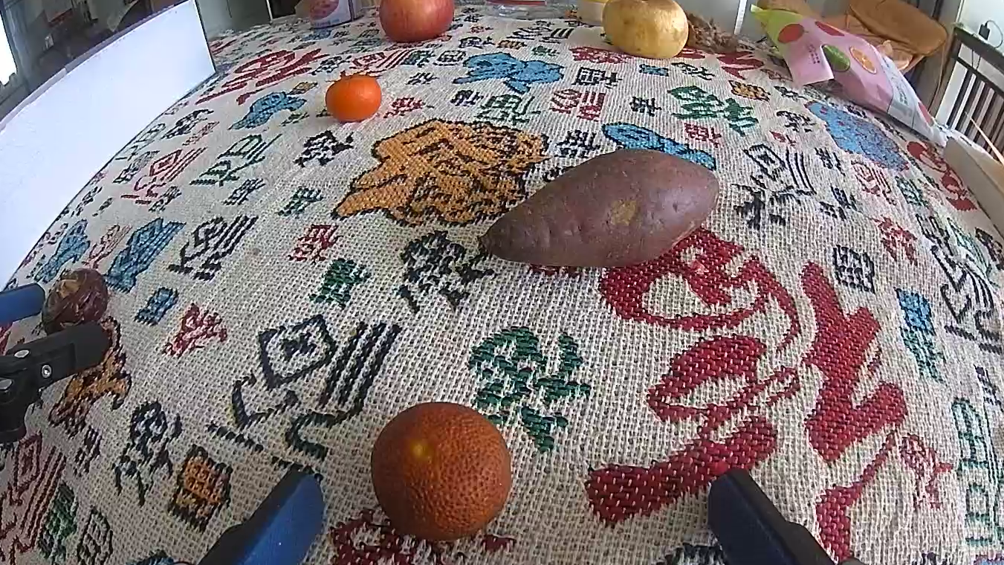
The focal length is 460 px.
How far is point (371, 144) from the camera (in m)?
0.215
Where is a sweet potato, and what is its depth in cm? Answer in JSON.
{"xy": [606, 208], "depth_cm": 13.3}
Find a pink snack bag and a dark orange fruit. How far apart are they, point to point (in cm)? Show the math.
Pink snack bag: pixel (848, 63), depth ≈ 25.7 cm
Dark orange fruit: pixel (441, 470), depth ≈ 9.0 cm
Difference in the image plane ≈ 40.5 cm
Depth difference = 25.7 - 9.0 = 16.7 cm
Straight-line distance = √(difference in the image plane² + depth difference²) = √(40.5² + 16.7²) = 43.8 cm
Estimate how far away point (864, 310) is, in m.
0.146
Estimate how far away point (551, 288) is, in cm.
15.2
